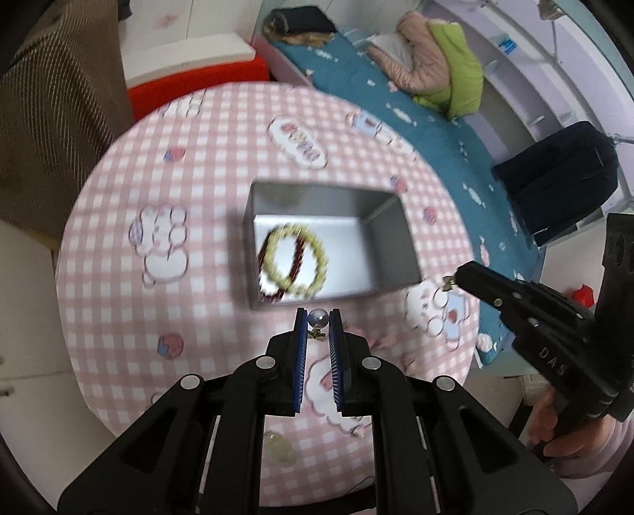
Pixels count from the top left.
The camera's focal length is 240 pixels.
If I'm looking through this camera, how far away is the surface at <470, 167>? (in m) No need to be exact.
1.04 m
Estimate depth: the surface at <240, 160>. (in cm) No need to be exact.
25 cm
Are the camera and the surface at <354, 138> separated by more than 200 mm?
Yes
